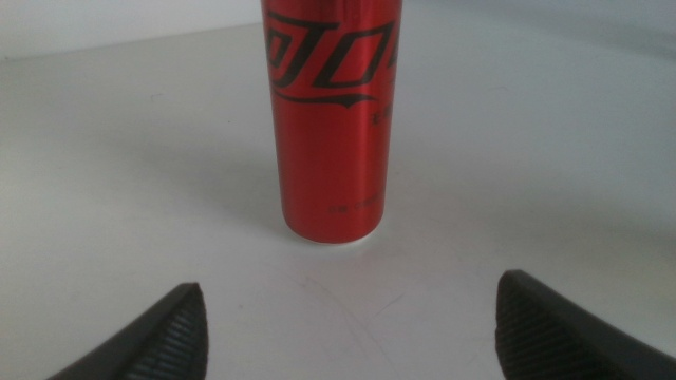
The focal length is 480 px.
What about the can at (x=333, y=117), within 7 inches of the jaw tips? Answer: Yes
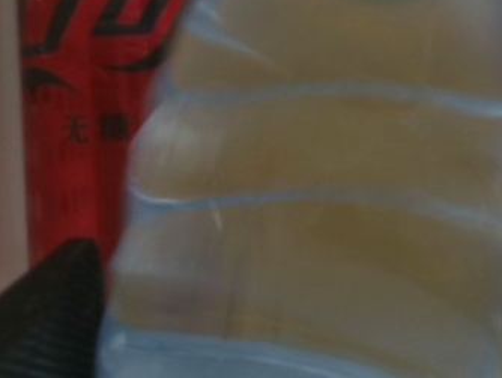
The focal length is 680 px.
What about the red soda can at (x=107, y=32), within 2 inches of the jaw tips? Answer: No
